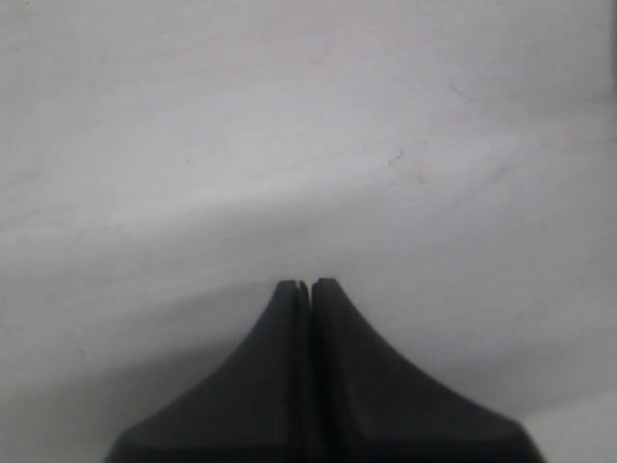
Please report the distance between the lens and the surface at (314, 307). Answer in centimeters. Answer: about 10.2 cm
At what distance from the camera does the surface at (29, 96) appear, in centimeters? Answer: about 17.1 cm
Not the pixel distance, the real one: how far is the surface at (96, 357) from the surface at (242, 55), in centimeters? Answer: about 12.1 cm
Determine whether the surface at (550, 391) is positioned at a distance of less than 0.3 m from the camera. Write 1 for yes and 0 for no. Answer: 1
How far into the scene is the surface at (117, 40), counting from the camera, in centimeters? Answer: about 17.3 cm
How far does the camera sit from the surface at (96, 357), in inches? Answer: about 6.7 in
